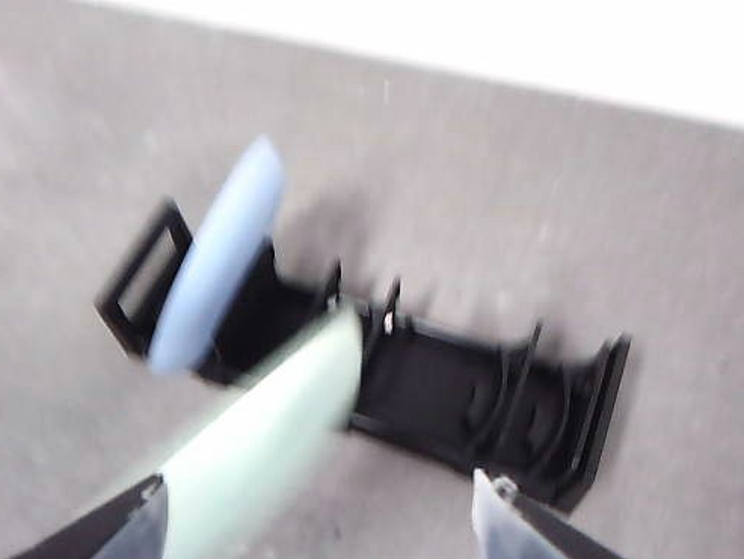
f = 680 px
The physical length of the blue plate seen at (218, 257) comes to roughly 18 centimeters.
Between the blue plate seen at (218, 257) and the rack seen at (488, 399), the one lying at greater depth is the rack.
